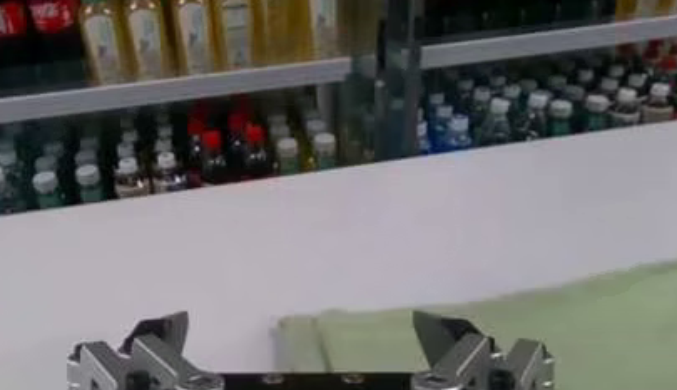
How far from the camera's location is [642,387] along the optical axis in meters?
0.264

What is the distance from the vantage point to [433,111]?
1.152m

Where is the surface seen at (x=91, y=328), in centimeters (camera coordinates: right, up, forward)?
(-13.5, -7.3, 28.7)

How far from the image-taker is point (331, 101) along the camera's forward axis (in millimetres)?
1144

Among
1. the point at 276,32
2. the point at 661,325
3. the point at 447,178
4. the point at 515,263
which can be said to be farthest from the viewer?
the point at 276,32

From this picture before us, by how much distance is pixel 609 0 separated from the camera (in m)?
1.078

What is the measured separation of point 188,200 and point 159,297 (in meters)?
0.107

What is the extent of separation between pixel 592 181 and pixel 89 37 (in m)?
0.731

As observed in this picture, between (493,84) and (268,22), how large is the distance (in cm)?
53.2

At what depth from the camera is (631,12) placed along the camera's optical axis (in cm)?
109.7

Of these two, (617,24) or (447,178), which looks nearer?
(447,178)

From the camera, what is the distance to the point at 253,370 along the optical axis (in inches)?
10.53

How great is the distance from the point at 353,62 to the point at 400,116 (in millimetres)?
130

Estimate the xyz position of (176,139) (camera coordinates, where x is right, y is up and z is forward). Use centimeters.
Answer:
(-31.2, 10.6, 103.0)

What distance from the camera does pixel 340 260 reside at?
34.3 cm

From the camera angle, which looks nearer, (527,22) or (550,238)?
(550,238)

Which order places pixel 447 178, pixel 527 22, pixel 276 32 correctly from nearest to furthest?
pixel 447 178, pixel 276 32, pixel 527 22

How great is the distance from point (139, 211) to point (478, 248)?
23.4 centimetres

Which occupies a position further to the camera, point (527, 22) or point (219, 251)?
point (527, 22)

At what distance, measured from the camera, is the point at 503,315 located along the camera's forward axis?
302 millimetres

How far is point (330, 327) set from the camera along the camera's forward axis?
0.291 metres

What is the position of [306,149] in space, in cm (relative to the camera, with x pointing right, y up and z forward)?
(-6.4, 8.7, 106.3)

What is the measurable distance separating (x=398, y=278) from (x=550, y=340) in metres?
0.084
